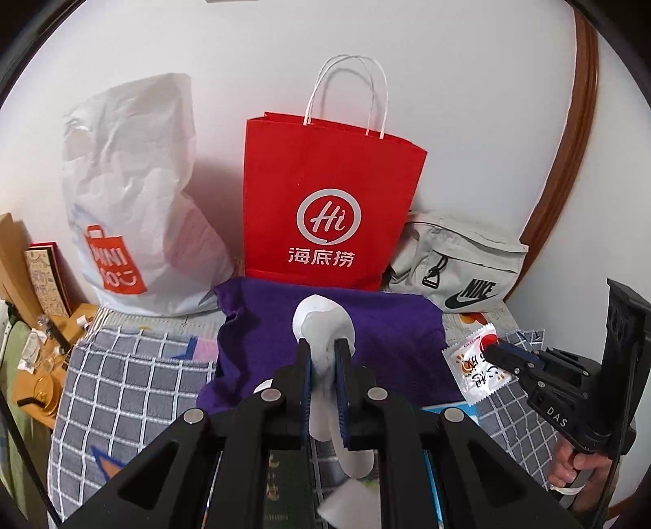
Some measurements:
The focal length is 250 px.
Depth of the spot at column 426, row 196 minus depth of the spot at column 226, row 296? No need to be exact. About 11 centimetres.
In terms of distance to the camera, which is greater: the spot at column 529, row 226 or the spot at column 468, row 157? The spot at column 529, row 226 lies farther out.
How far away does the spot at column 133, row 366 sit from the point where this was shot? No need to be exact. Roughly 26 centimetres.
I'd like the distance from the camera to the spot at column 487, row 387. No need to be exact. Depth: 18 centimetres.
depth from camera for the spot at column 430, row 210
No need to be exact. Maybe 47 centimetres.
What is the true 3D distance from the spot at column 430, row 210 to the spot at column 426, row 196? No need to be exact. The distance is about 3 centimetres.
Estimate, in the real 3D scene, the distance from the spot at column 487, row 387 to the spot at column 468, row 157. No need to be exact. 43 centimetres or so.
